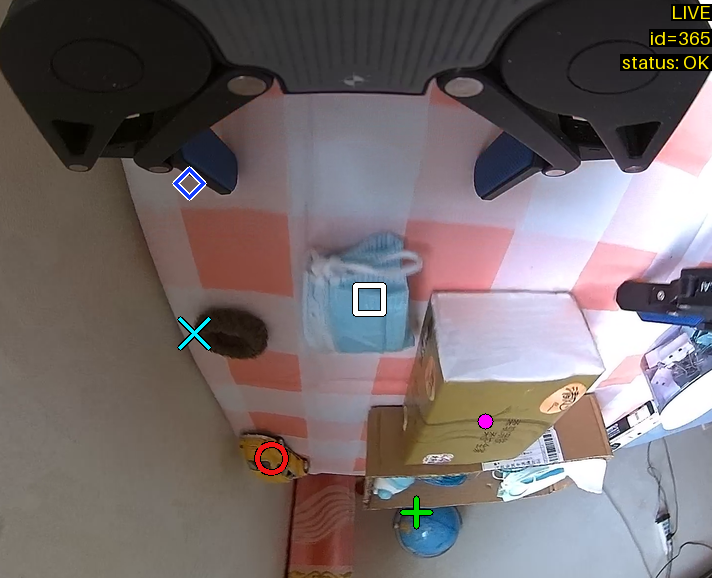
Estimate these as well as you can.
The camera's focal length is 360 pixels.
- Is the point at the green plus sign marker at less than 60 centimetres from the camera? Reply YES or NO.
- NO
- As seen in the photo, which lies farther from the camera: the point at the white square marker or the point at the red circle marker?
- the point at the red circle marker
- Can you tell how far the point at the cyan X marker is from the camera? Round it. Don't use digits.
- twenty-four centimetres
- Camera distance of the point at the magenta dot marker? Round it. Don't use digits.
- nineteen centimetres
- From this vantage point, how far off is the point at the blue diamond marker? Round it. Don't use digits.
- fifteen centimetres
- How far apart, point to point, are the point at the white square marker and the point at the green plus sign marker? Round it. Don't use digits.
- one hundred five centimetres
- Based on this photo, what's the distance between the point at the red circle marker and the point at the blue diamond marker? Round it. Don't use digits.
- thirty-one centimetres
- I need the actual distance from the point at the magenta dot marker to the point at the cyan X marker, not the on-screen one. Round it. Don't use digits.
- twenty centimetres
